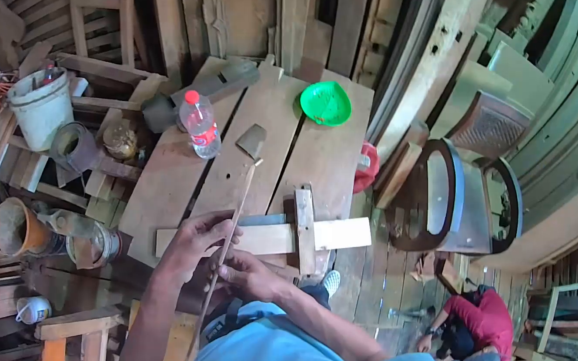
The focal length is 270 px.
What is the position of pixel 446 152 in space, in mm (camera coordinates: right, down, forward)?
(738, -134, 1083)

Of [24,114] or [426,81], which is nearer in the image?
[24,114]

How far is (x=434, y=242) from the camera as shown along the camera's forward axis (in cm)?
107.5

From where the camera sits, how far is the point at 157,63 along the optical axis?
3.877 ft

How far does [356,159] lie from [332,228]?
0.876 ft

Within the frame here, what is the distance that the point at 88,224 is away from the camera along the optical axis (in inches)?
39.66

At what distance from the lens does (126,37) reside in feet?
2.980

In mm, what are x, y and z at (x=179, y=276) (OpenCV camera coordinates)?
(-150, 135, 335)

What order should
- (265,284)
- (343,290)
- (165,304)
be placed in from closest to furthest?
(165,304) → (265,284) → (343,290)

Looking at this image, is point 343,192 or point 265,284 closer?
point 265,284

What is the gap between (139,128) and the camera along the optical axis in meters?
0.887

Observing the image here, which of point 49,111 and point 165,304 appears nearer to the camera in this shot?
point 165,304

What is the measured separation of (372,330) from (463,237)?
0.705 m

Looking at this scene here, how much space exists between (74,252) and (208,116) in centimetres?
104.5

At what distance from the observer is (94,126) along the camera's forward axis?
88.4 centimetres

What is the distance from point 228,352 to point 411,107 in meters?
1.147

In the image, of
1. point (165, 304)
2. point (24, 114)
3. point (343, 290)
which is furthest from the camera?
point (343, 290)

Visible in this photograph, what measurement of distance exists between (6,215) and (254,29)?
4.847 ft

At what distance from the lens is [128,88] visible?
120.5 centimetres

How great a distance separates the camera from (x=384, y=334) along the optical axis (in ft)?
4.217

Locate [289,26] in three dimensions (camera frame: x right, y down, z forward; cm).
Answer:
(2.5, -59.2, 91.2)

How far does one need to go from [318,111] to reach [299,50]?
325mm

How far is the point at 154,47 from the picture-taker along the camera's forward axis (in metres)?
1.148
